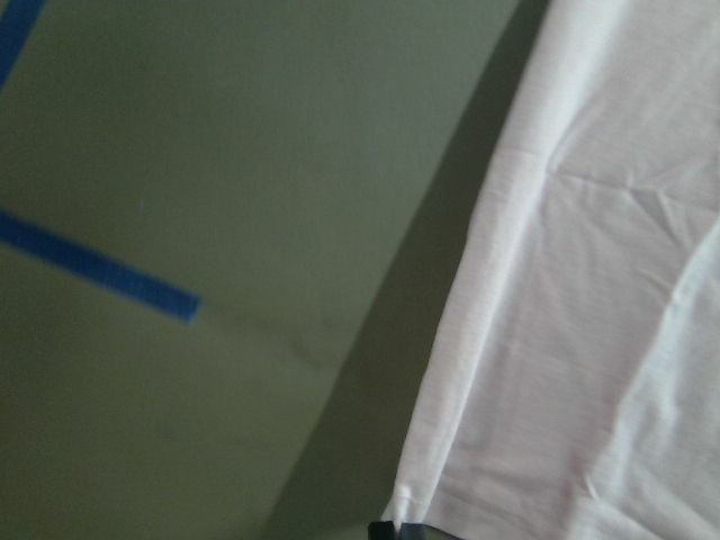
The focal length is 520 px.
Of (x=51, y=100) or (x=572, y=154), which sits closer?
(x=51, y=100)

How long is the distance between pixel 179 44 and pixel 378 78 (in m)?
0.08

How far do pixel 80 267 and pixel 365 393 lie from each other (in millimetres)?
124

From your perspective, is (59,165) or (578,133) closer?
(59,165)

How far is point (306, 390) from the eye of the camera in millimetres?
217

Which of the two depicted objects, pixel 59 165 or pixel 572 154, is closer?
pixel 59 165

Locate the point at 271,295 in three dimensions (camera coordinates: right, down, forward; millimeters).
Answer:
(-36, 9, 214)

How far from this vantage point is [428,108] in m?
0.22

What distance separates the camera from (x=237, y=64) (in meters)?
0.21

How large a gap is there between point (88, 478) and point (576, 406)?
20.2cm

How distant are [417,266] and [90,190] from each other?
0.13 meters

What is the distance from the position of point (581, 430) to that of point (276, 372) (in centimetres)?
13.1

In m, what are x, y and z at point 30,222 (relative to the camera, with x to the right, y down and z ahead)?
(-0.127, -0.020, 0.201)

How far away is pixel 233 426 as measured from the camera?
21.3cm

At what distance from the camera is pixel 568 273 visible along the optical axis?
22.2 centimetres

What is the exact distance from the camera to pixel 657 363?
8.88 inches

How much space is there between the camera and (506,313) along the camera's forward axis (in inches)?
8.67

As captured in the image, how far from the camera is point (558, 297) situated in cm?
22.1

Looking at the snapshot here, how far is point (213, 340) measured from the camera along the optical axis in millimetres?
211

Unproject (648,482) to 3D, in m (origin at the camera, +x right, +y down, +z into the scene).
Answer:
(0.124, 0.090, 0.225)
